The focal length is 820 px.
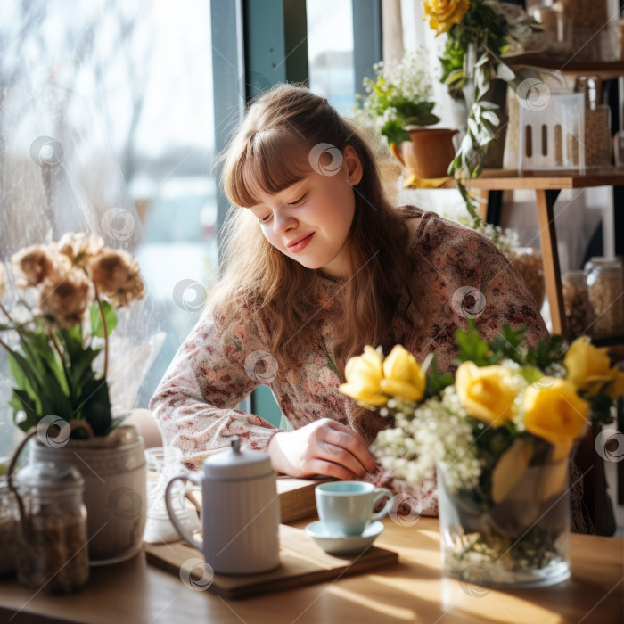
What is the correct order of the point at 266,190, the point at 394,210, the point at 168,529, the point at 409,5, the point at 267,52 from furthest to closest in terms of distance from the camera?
1. the point at 409,5
2. the point at 267,52
3. the point at 394,210
4. the point at 266,190
5. the point at 168,529

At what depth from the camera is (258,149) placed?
1.42 meters

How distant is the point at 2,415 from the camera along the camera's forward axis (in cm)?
148

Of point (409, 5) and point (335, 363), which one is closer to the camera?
point (335, 363)

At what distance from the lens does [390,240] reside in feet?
5.26

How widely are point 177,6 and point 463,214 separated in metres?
1.03

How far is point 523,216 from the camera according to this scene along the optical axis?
3.08 m

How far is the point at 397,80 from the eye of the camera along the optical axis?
234 cm

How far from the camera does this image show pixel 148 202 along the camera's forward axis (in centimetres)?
199

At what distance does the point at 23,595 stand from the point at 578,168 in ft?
5.94

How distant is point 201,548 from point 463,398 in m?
0.35

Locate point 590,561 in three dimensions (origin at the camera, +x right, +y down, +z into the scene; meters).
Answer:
(0.31, 0.27, 0.90)

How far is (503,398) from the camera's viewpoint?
2.47ft

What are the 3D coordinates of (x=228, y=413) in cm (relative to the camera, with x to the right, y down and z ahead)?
(-15, 18, 143)

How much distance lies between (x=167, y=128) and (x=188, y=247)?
314 mm

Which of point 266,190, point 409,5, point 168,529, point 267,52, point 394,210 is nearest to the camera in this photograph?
point 168,529

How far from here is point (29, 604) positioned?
2.75ft

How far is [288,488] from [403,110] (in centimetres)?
148

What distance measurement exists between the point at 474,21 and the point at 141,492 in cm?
166

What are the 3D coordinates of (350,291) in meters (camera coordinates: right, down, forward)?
(0.08, -0.04, 1.60)

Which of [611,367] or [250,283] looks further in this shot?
[250,283]

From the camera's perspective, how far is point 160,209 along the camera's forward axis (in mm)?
2037
